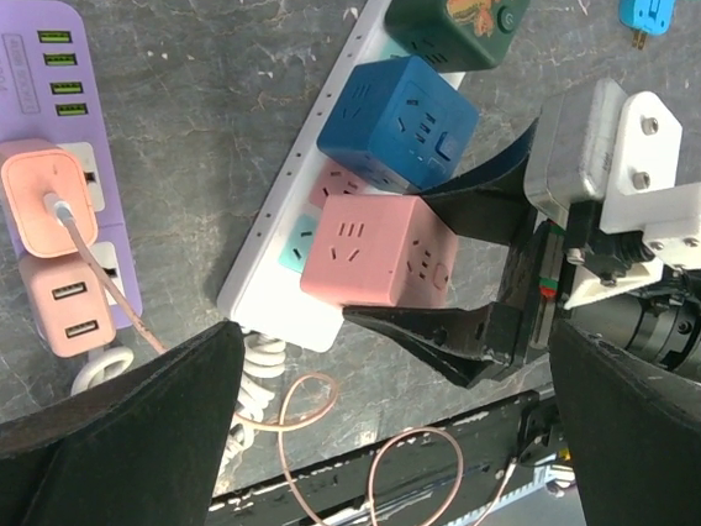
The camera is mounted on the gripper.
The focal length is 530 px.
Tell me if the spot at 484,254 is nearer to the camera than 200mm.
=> no
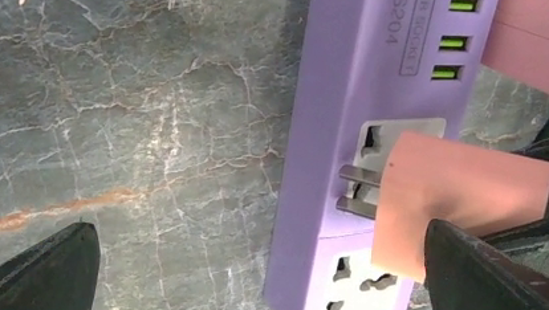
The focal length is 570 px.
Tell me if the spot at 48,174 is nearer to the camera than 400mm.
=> yes
